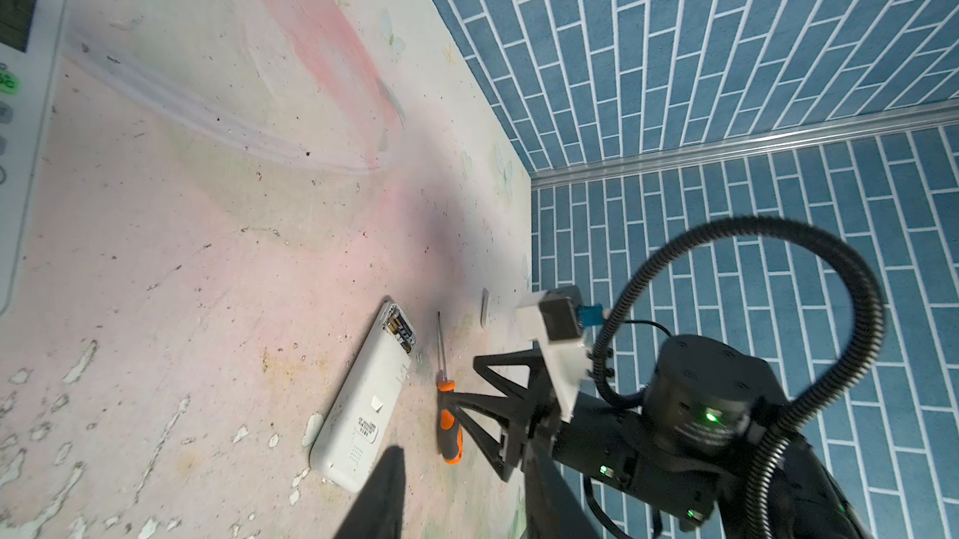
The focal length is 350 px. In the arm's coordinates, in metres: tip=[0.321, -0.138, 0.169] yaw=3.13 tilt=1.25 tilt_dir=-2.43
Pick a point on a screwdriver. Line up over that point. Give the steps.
Screwdriver: at (445, 436)
Spot straight below the gripper: (131, 414)
Offset right in the image ≈ 0.281 m
Offset up in the image ≈ -0.068 m
Image right, in the arm's axes = (cos(yaw), sin(yaw)) = (cos(3.13), sin(3.13)) = (-1.000, 0.012)
Image up, in the arm's axes = (-sin(yaw), cos(yaw)) = (-0.012, -1.000)
Move = offset right * image right + offset up * image up = 0.281 * (-1.000, 0.012) + (-0.068) * (-0.012, -1.000) = (-0.280, 0.071) m
Target = tip + move = (0.321, -0.138) + (-0.280, 0.071) = (0.041, -0.067) m
Distance to move = sqrt((-0.280)^2 + 0.071^2) = 0.289 m
Already lined up (within 0.02 m)? 0.289 >= 0.02, so no
